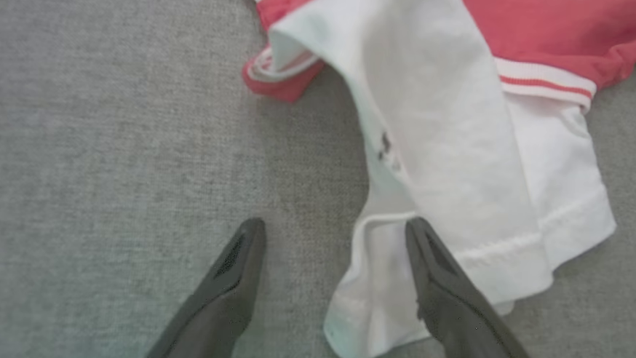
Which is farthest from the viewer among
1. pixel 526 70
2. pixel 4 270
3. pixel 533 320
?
pixel 526 70

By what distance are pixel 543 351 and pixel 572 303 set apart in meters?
0.020

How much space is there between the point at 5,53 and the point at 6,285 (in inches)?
2.59

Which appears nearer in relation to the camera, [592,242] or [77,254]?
[77,254]

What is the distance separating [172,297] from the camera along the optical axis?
0.269 feet

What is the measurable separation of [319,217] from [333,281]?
0.018 metres

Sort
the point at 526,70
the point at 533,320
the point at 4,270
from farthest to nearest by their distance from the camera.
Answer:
the point at 526,70 → the point at 533,320 → the point at 4,270

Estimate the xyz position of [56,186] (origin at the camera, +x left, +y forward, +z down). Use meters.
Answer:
(0.063, 0.087, 0.002)

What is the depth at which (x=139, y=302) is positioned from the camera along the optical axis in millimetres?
80

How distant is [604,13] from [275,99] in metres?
0.158

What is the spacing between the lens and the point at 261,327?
83 millimetres

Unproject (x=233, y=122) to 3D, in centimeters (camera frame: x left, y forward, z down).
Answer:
(2.4, 10.6, -1.6)

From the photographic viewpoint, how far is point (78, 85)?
0.330 ft

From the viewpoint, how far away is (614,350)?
0.330 ft

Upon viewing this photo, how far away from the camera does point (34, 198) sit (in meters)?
0.085

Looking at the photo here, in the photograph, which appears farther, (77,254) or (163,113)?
(163,113)

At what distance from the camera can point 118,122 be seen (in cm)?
9.8

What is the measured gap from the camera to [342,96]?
0.394 feet

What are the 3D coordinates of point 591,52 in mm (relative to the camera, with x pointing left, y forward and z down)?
(-123, 155, -58)

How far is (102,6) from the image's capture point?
0.115 metres

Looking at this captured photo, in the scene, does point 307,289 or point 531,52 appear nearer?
point 307,289

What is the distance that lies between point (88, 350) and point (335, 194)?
0.226 ft
